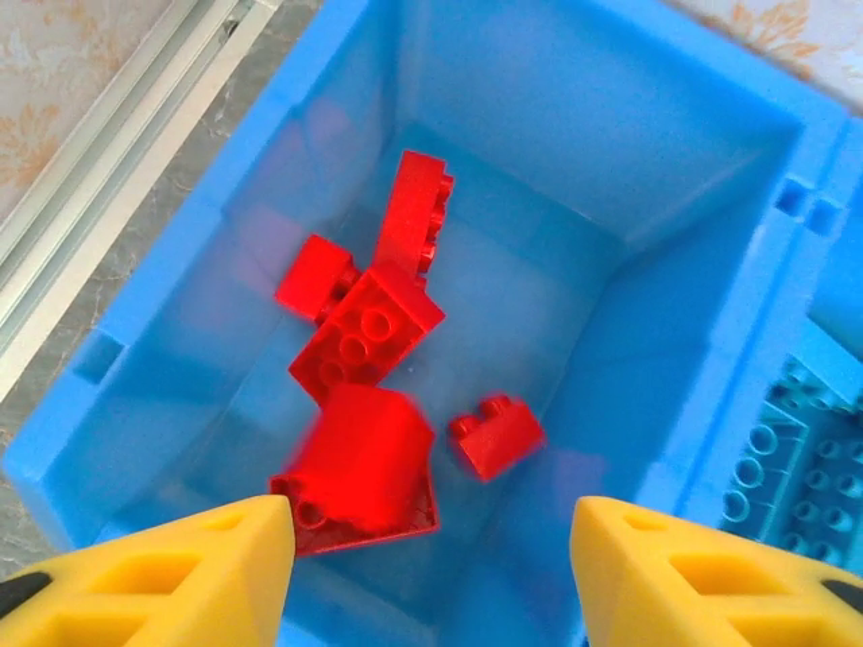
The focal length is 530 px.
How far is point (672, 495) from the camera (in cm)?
13.6
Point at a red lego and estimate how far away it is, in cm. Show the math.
Position in the image: (492, 441)
Opposite edges: (462, 457), (529, 411)
Size in the image = sqrt((529 - 462)**2 + (457 - 411)**2) = 81 px
Real size ~ 3.3 cm
Depth = focal length * real size / size in the image = 530 * 3.3 / 81 = 21.6 cm
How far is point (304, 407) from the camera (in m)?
0.237
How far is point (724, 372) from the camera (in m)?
0.143
